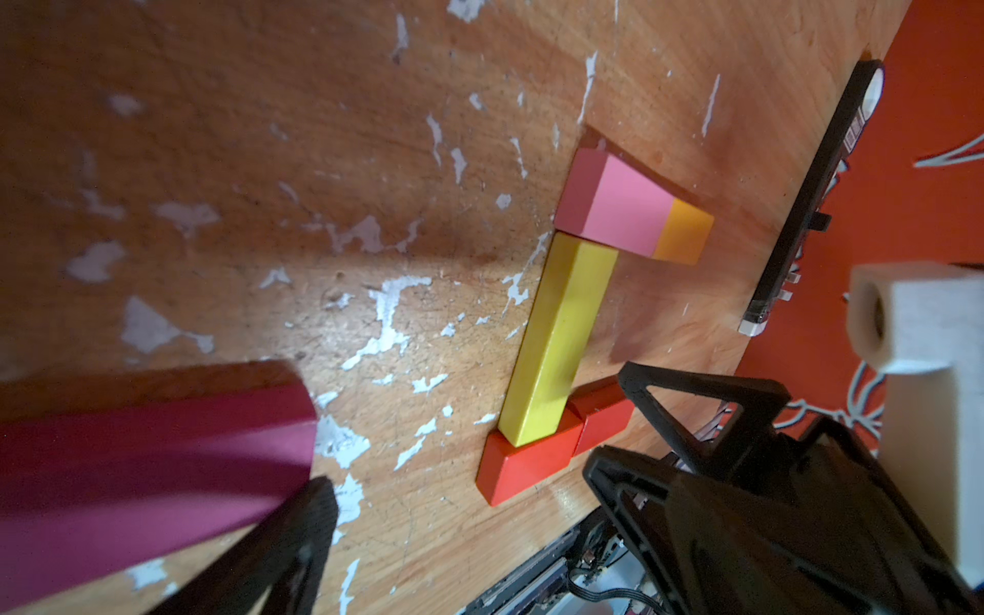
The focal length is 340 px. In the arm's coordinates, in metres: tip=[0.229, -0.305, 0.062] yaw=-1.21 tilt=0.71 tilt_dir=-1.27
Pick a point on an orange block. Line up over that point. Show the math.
Orange block: pixel (514, 468)
Spot straight below the gripper: (419, 400)
Error right in the image ≈ 0.033 m
Error up in the image ≈ -0.050 m
Image right, in the arm's axes = (cos(yaw), sin(yaw)) = (cos(-1.21), sin(-1.21)) = (0.353, -0.936)
Image up, in the arm's axes = (-sin(yaw), cos(yaw)) = (0.936, 0.353)
Move = error right * image right + error up * image up = 0.033 * (0.353, -0.936) + (-0.050) * (0.936, 0.353) = (-0.035, -0.049) m
New position = tip + move = (0.229, -0.305) + (-0.035, -0.049) = (0.194, -0.354) m
Length of the move = sqrt((-0.035)^2 + (-0.049)^2) = 0.060 m
Already lined up (within 0.02 m)? 0.060 >= 0.02, so no
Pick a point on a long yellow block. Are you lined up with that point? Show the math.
Long yellow block: pixel (579, 265)
Spot straight below the gripper: (419, 400)
Error right in the image ≈ 0.065 m
Error up in the image ≈ 0.036 m
Image right, in the arm's axes = (cos(yaw), sin(yaw)) = (cos(-1.21), sin(-1.21)) = (0.353, -0.936)
Image up, in the arm's axes = (-sin(yaw), cos(yaw)) = (0.936, 0.353)
Move = error right * image right + error up * image up = 0.065 * (0.353, -0.936) + 0.036 * (0.936, 0.353) = (0.057, -0.048) m
New position = tip + move = (0.229, -0.305) + (0.057, -0.048) = (0.286, -0.353) m
Length of the move = sqrt(0.057^2 + (-0.048)^2) = 0.075 m
Lined up (within 0.02 m)? 0.075 >= 0.02, so no
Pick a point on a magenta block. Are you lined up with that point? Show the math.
Magenta block: pixel (121, 485)
Spot straight below the gripper: (419, 400)
Error right in the image ≈ -0.065 m
Error up in the image ≈ 0.031 m, ignoring height (the point only appears below the landing spot because of the viewpoint)
Image right, in the arm's axes = (cos(yaw), sin(yaw)) = (cos(-1.21), sin(-1.21)) = (0.353, -0.936)
Image up, in the arm's axes = (-sin(yaw), cos(yaw)) = (0.936, 0.353)
Move = error right * image right + error up * image up = -0.065 * (0.353, -0.936) + 0.031 * (0.936, 0.353) = (0.006, 0.072) m
New position = tip + move = (0.229, -0.305) + (0.006, 0.072) = (0.235, -0.233) m
Length of the move = sqrt(0.006^2 + 0.072^2) = 0.072 m
Lined up (within 0.02 m)? 0.072 >= 0.02, so no
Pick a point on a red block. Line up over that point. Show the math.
Red block: pixel (602, 408)
Spot straight below the gripper: (419, 400)
Error right in the image ≈ 0.104 m
Error up in the image ≈ -0.061 m
Image right, in the arm's axes = (cos(yaw), sin(yaw)) = (cos(-1.21), sin(-1.21)) = (0.353, -0.936)
Image up, in the arm's axes = (-sin(yaw), cos(yaw)) = (0.936, 0.353)
Move = error right * image right + error up * image up = 0.104 * (0.353, -0.936) + (-0.061) * (0.936, 0.353) = (-0.020, -0.119) m
New position = tip + move = (0.229, -0.305) + (-0.020, -0.119) = (0.209, -0.424) m
Length of the move = sqrt((-0.020)^2 + (-0.119)^2) = 0.121 m
Already lined up (within 0.02 m)? 0.121 >= 0.02, so no
